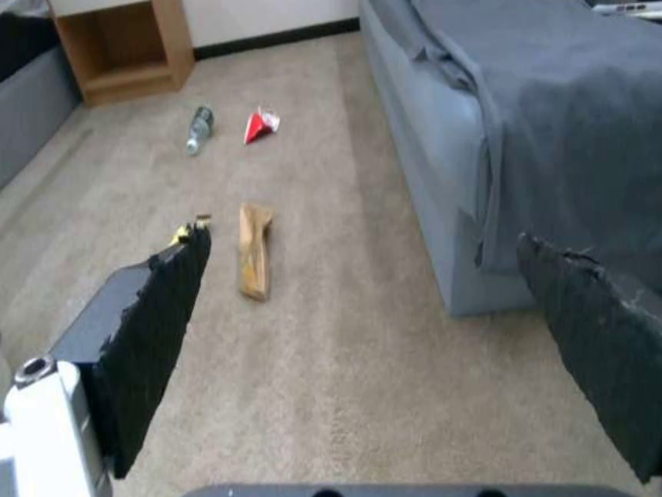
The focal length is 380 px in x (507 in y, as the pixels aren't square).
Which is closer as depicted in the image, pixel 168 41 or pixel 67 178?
pixel 67 178

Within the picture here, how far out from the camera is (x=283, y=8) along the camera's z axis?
1.75 meters

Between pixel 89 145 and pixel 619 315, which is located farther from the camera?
pixel 89 145

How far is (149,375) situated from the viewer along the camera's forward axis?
0.08 metres

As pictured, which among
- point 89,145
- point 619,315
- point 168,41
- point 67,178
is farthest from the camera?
point 168,41

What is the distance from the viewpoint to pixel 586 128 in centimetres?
42.9

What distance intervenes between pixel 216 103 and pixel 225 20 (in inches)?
20.33

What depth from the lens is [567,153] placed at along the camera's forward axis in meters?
0.44

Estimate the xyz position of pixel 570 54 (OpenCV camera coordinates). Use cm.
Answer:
(29.9, -18.2, 46.2)

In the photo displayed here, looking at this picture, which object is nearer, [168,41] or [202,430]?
[202,430]

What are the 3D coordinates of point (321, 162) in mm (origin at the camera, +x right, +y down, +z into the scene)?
(-25, -177, 1031)

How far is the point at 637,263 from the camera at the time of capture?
516 millimetres

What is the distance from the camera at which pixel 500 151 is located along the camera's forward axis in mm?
423

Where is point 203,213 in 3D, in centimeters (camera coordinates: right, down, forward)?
(-32.2, -6.6, 94.9)

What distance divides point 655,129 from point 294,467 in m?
0.54

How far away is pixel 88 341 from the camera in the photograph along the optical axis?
0.224ft

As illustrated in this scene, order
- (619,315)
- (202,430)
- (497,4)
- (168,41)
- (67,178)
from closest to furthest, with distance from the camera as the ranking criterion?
(619,315) < (202,430) < (497,4) < (67,178) < (168,41)

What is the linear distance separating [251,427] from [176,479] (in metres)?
0.11

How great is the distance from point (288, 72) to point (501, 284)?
4.004ft

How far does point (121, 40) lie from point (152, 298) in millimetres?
1996

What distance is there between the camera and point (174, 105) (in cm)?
147.3

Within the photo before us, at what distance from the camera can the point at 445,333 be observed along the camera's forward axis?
2.020ft

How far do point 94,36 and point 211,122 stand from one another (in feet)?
2.79
